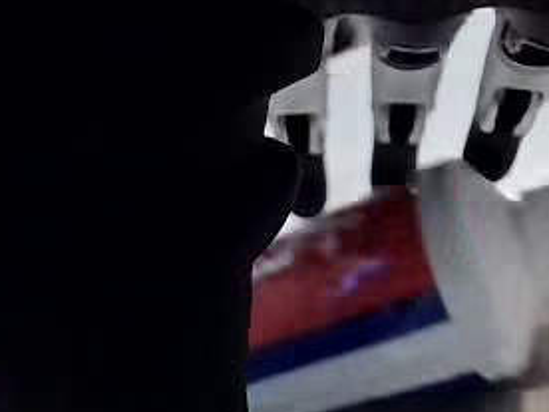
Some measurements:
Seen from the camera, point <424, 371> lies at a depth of one hundred seventeen millimetres.
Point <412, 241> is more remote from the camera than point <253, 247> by fifty-three millimetres.
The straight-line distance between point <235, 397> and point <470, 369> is sixty-one millimetres.
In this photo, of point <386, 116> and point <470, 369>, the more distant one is point <386, 116>.
